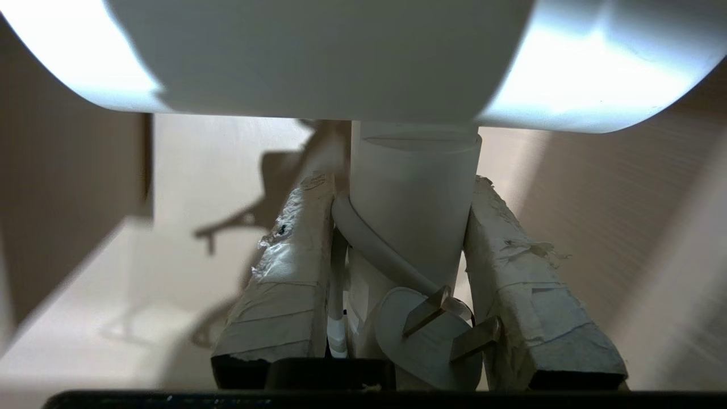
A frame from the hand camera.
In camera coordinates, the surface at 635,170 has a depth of 28.6 centimeters.
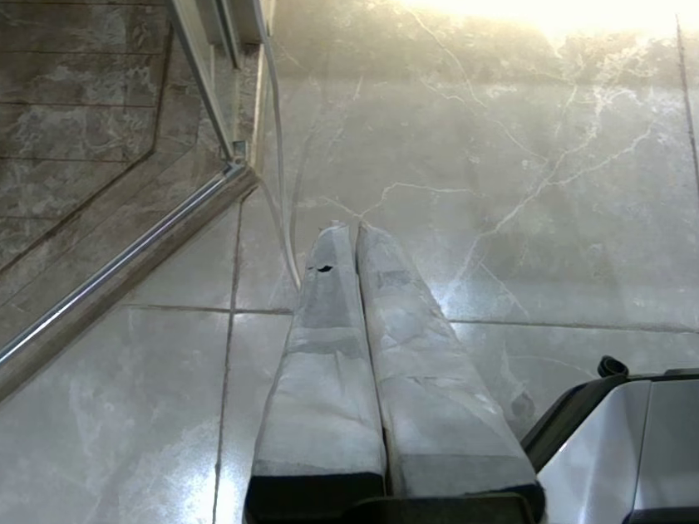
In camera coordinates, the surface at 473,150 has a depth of 72.1 centimeters.
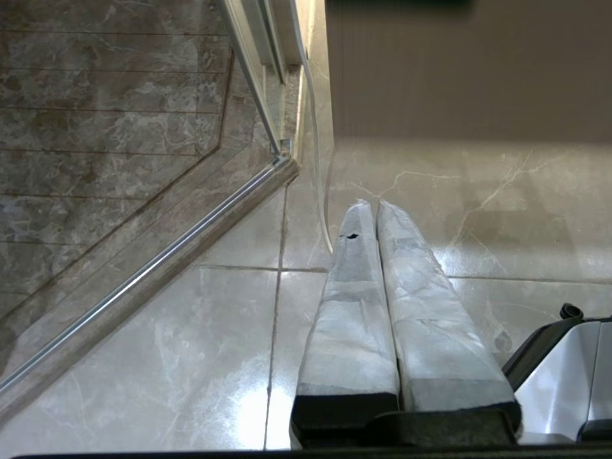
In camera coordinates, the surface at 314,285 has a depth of 64.6 centimeters.
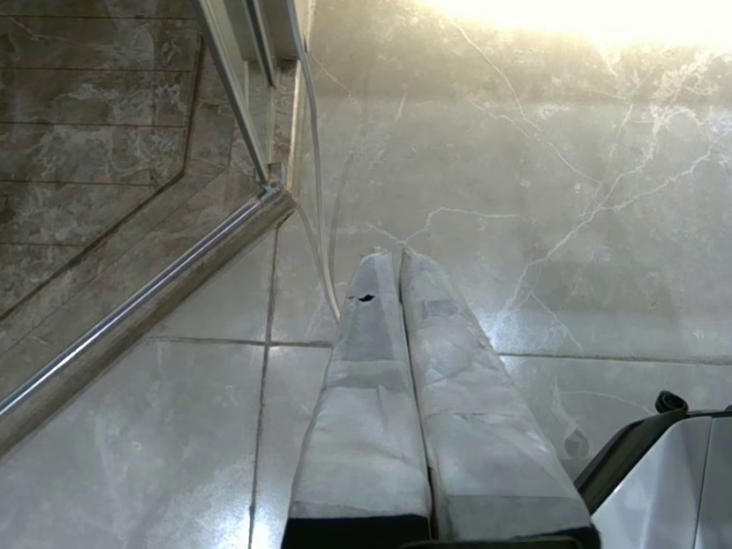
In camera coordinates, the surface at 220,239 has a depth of 64.6 centimeters.
